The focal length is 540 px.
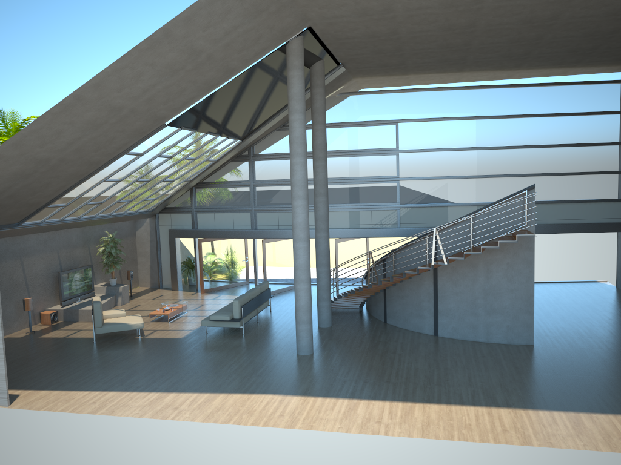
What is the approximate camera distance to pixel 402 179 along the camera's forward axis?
17414mm

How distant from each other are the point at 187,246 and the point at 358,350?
24664 millimetres

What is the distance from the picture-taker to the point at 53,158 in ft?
35.2

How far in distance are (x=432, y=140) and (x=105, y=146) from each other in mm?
10132

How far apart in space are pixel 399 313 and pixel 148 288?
1078 centimetres

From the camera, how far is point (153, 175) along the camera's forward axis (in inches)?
606

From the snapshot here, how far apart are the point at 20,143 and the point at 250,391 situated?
6012 mm

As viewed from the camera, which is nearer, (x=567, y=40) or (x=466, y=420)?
(x=466, y=420)

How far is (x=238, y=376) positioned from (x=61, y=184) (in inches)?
238

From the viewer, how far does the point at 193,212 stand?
19.5 metres

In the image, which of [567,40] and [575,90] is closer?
[567,40]

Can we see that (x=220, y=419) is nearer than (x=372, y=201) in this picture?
Yes

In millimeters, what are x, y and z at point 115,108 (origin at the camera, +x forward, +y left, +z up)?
(10047, 3643, 2328)

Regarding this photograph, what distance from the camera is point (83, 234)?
17633 mm

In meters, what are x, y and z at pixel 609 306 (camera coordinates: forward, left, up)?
(15.49, -8.62, -2.14)

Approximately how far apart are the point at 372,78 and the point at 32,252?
11.6 m

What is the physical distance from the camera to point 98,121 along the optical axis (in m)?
10.2

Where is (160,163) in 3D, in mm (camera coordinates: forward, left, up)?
(14720, 4108, 1884)

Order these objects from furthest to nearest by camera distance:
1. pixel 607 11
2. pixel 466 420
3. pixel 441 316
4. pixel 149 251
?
1. pixel 149 251
2. pixel 441 316
3. pixel 607 11
4. pixel 466 420

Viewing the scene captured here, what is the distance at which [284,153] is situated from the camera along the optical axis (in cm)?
1817

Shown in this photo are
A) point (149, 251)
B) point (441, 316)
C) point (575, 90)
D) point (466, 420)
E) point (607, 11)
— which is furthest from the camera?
point (149, 251)

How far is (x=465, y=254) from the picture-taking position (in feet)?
37.3

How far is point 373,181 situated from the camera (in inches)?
693
